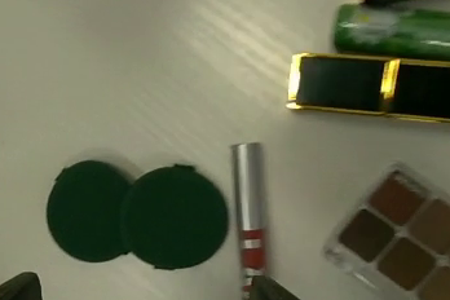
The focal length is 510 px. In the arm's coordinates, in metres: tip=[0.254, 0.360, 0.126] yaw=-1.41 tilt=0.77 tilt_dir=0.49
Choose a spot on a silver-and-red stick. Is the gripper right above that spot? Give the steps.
Silver-and-red stick: pixel (252, 242)
Where the gripper would land: (216, 228)
Offset right in the picture ≈ 0.017 m
Offset up in the picture ≈ -0.005 m
Picture right, in the arm's axes = (cos(yaw), sin(yaw)) = (cos(-1.41), sin(-1.41)) = (0.160, -0.987)
Picture up, in the arm's axes = (-sin(yaw), cos(yaw)) = (0.987, 0.160)
Move = offset right × picture right + offset up × picture up = 0.017 × (0.160, -0.987) + (-0.005) × (0.987, 0.160) = (-0.002, -0.018) m
Target = tip + move = (0.254, 0.360) + (-0.002, -0.018) = (0.252, 0.342) m
Distance to move = √((-0.002)² + (-0.018)²) = 0.018 m
Lined up (within 0.02 m)? 0.018 < 0.02, so yes
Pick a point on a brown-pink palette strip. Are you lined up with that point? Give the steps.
Brown-pink palette strip: pixel (449, 269)
Where the gripper would land: (216, 228)
Offset right in the picture ≈ 0.101 m
Offset up in the picture ≈ -0.013 m
Picture right, in the arm's axes = (cos(yaw), sin(yaw)) = (cos(-1.41), sin(-1.41)) = (0.160, -0.987)
Picture up, in the arm's axes = (-sin(yaw), cos(yaw)) = (0.987, 0.160)
Move = offset right × picture right + offset up × picture up = 0.101 × (0.160, -0.987) + (-0.013) × (0.987, 0.160) = (0.003, -0.102) m
Target = tip + move = (0.254, 0.360) + (0.003, -0.102) = (0.257, 0.258) m
Distance to move = √(0.003² + (-0.102)²) = 0.102 m
Lined up (within 0.02 m)? 0.102 ≥ 0.02, so no
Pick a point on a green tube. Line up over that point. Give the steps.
Green tube: pixel (429, 32)
Where the gripper would land: (216, 228)
Offset right in the picture ≈ 0.084 m
Offset up in the picture ≈ 0.083 m
Picture right, in the arm's axes = (cos(yaw), sin(yaw)) = (cos(-1.41), sin(-1.41)) = (0.160, -0.987)
Picture up, in the arm's axes = (-sin(yaw), cos(yaw)) = (0.987, 0.160)
Move = offset right × picture right + offset up × picture up = 0.084 × (0.160, -0.987) + 0.083 × (0.987, 0.160) = (0.095, -0.070) m
Target = tip + move = (0.254, 0.360) + (0.095, -0.070) = (0.349, 0.290) m
Distance to move = √(0.095² + (-0.070)²) = 0.118 m
Lined up before moving (within 0.02 m)? 0.118 ≥ 0.02, so no
